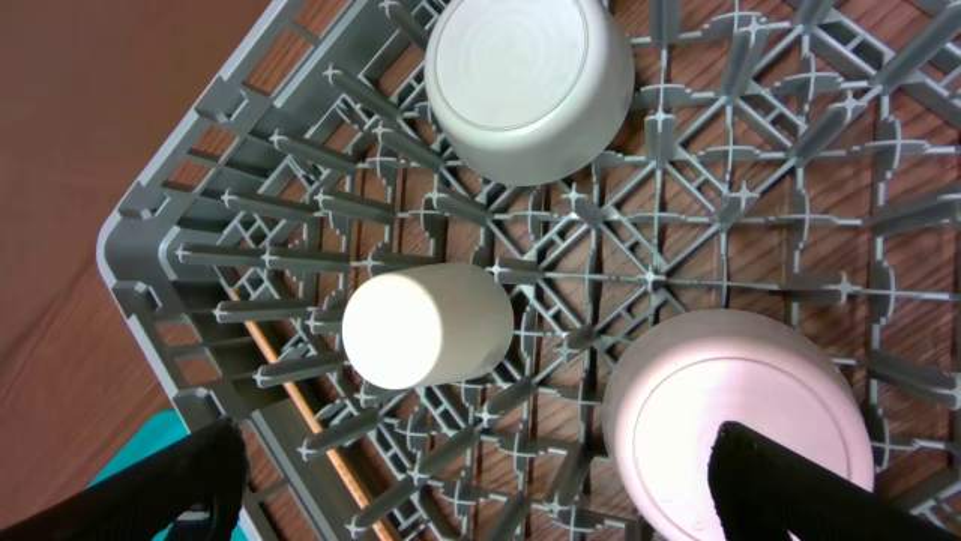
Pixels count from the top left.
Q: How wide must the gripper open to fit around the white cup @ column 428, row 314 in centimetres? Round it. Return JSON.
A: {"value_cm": 6}
